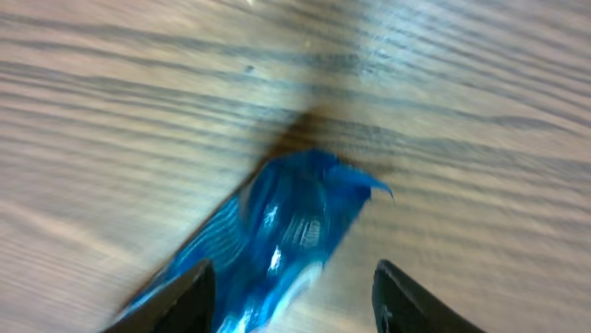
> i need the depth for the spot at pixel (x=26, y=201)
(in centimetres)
Approximately 15.1 cm.
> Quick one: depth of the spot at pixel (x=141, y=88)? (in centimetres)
About 12.6 cm from the camera.
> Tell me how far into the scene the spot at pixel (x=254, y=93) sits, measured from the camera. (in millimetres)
Roughly 123 mm from the viewpoint.
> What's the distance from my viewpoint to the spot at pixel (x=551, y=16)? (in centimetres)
Depth: 10.4 cm.
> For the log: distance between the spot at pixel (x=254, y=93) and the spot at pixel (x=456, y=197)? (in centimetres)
The distance is about 9.7 cm.
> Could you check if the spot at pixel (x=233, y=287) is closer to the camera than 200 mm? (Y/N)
Y
